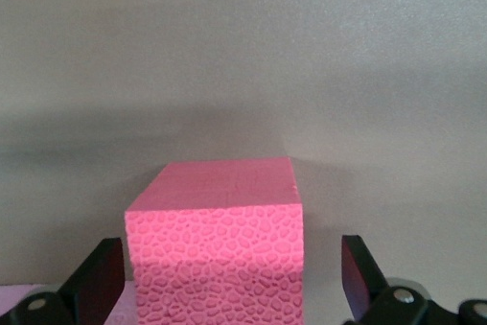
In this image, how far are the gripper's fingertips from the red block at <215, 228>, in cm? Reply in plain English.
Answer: Around 4.9 cm, I'd say.
